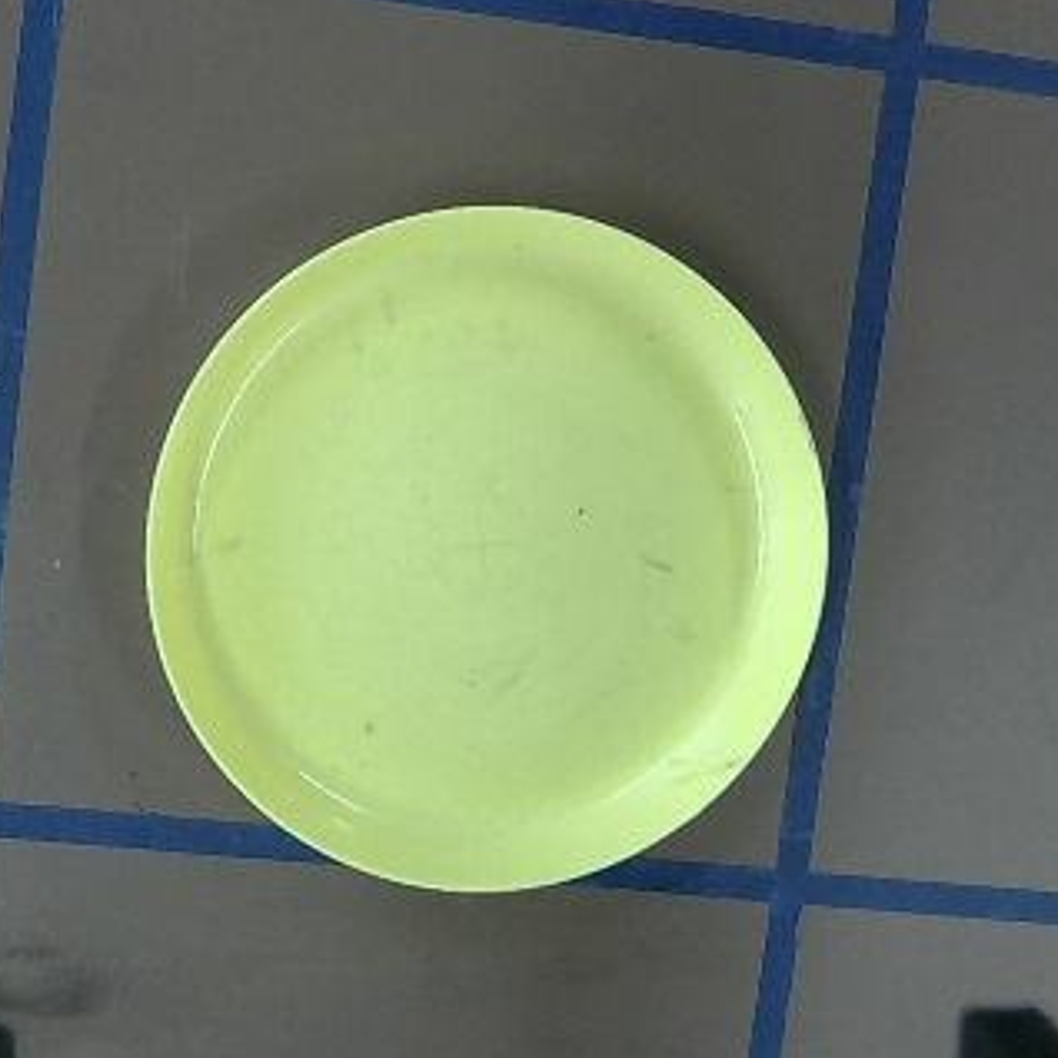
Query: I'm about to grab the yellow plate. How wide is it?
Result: roughly 18.5 cm
